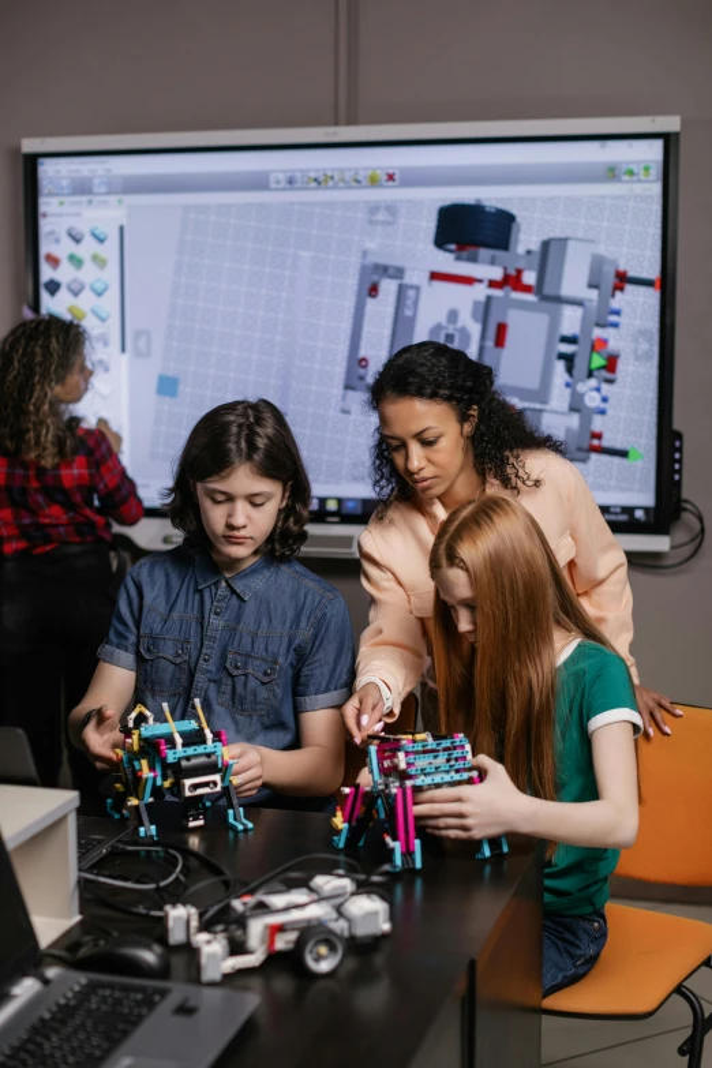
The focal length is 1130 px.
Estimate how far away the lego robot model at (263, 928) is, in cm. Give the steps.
Endpoints: (170, 946), (385, 900)
True size ≈ 21.7 cm
Size in pixels = sqrt((385 - 170)^2 + (946 - 900)^2) = 220 px
Depth = focal length * true size / size in pixels = 1130 * 21.7 / 220 = 111.5 cm
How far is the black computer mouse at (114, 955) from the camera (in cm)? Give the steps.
Endpoints: (75, 953), (169, 963)
True size ≈ 8.8 cm
Size in pixels = sqrt((169 - 75)^2 + (963 - 953)^2) = 95 px
Depth = focal length * true size / size in pixels = 1130 * 8.8 / 95 = 104.7 cm
